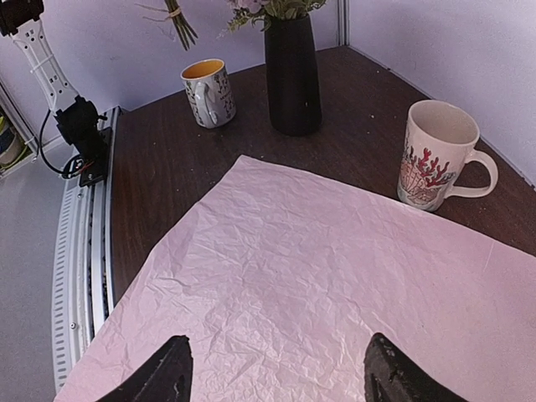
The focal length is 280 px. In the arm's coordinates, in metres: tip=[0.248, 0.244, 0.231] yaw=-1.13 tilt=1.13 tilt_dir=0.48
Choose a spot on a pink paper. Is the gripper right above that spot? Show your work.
Pink paper: at (291, 264)
Where the gripper would land: (296, 385)
Error right in the image ≈ 0.000 m
Error up in the image ≈ 0.149 m
Image right, in the arm's axes = (cos(yaw), sin(yaw)) = (cos(-1.13), sin(-1.13)) = (0.427, -0.904)
Image up, in the arm's axes = (-sin(yaw), cos(yaw)) = (0.904, 0.427)
Move = error right × image right + error up × image up = 0.000 × (0.427, -0.904) + 0.149 × (0.904, 0.427) = (0.135, 0.064) m
Goal = tip + move = (0.248, 0.244) + (0.135, 0.064) = (0.383, 0.308) m
Length of the move = √(0.135² + 0.064²) = 0.149 m
Lined up (within 0.02 m)? 0.149 ≥ 0.02, so no
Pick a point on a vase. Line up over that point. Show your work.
Vase: at (289, 41)
Where the gripper would land: (296, 385)
Error right in the image ≈ 0.023 m (measured parallel to the ground, though from here the point appears left of the landing spot)
Error up in the image ≈ 0.401 m
Image right, in the arm's axes = (cos(yaw), sin(yaw)) = (cos(-1.13), sin(-1.13)) = (0.427, -0.904)
Image up, in the arm's axes = (-sin(yaw), cos(yaw)) = (0.904, 0.427)
Move = error right × image right + error up × image up = 0.023 × (0.427, -0.904) + 0.401 × (0.904, 0.427) = (0.372, 0.150) m
Goal = tip + move = (0.248, 0.244) + (0.372, 0.150) = (0.620, 0.394) m
Length of the move = √(0.372² + 0.150²) = 0.401 m
Lined up before moving (within 0.02 m)? 0.401 ≥ 0.02, so no
